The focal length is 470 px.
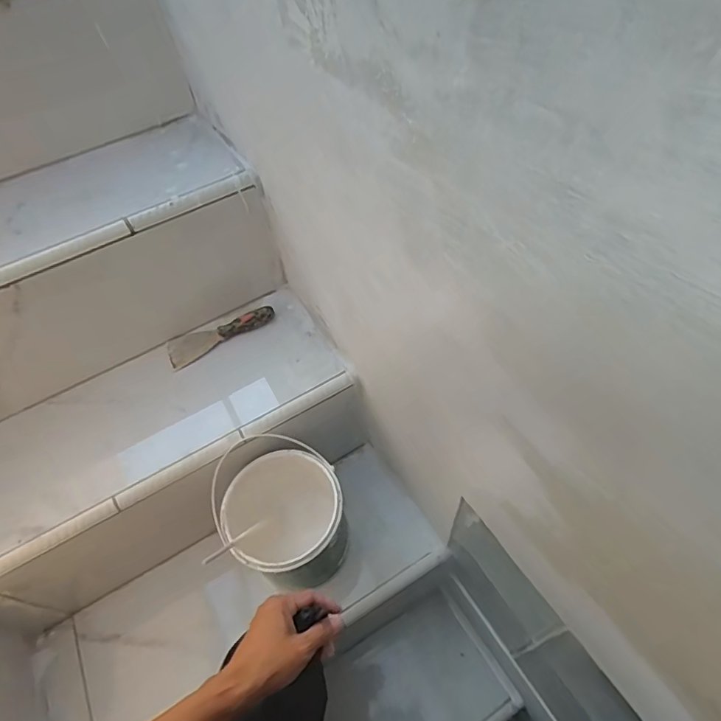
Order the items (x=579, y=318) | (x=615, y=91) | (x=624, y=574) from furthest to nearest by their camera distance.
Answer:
(x=624, y=574) > (x=579, y=318) > (x=615, y=91)

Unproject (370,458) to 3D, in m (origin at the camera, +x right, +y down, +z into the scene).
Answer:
(0.020, 0.197, 0.948)

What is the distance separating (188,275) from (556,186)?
68.1 centimetres

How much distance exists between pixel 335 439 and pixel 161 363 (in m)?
0.36

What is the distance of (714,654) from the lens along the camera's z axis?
33.0 centimetres

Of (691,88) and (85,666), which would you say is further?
(85,666)

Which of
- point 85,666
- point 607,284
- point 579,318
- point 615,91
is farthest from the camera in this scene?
point 85,666

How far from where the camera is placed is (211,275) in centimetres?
82.6

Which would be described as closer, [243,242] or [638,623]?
[638,623]

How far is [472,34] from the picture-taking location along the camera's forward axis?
25.6cm

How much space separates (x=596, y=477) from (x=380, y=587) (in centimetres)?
57.3

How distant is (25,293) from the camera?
681 millimetres

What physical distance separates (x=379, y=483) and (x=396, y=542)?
0.12 meters

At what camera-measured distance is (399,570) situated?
2.704 ft

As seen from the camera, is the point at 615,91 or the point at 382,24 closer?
the point at 615,91

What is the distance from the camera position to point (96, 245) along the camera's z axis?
0.69 m

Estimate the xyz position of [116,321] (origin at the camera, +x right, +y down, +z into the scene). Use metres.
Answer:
(-0.404, -0.065, 0.783)

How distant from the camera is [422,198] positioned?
14.20 inches

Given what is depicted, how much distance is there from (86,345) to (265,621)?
0.55 meters

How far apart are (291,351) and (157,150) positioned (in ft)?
1.41

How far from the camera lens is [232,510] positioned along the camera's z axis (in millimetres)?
728

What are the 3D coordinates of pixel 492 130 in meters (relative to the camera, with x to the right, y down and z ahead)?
(0.075, -0.131, 0.269)

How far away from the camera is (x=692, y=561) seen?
308 millimetres
